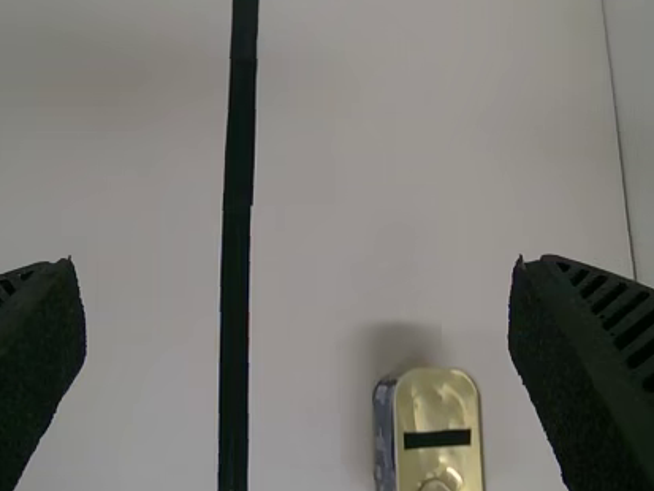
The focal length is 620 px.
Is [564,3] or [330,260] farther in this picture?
[564,3]

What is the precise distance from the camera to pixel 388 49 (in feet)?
1.532

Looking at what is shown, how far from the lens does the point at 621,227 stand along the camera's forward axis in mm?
490

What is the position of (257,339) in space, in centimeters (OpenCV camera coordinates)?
(-4.4, 6.0, 39.8)

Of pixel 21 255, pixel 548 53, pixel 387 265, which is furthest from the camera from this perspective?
pixel 548 53

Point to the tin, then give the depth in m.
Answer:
(442, 403), 0.373 m

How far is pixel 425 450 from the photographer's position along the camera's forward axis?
36.6 centimetres

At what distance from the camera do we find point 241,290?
40.2 centimetres

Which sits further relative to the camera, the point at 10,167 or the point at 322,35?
the point at 322,35

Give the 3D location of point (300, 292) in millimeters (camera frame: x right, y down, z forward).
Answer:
(-17, 31, 411)

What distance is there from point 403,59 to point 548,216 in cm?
16.4

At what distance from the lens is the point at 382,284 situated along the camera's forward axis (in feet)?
1.403

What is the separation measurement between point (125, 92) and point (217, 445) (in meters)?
0.233

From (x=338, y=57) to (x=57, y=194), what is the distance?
21.5 centimetres

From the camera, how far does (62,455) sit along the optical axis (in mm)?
356

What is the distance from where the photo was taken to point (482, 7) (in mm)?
498

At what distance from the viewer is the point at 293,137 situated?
1.421 ft

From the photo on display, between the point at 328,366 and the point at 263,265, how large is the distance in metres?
0.078
